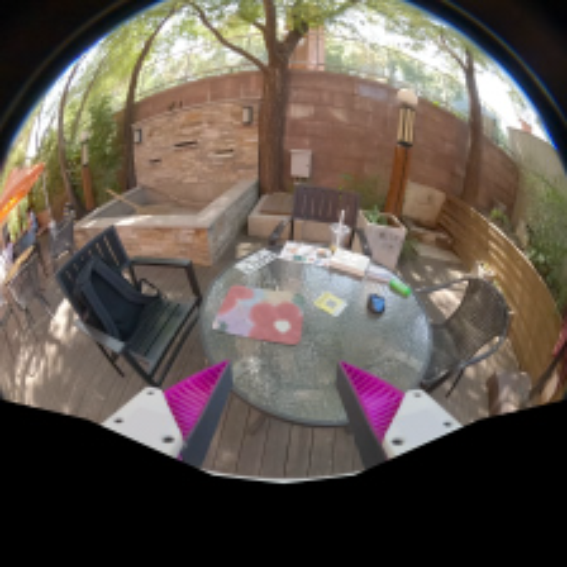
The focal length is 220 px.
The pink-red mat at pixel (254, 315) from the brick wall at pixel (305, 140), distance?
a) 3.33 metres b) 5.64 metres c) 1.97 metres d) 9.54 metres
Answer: a
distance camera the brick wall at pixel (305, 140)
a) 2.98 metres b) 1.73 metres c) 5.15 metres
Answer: a
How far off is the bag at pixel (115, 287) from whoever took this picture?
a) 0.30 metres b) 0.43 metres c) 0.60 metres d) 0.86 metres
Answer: d
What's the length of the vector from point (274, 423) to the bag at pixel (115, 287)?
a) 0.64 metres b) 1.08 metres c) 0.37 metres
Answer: b
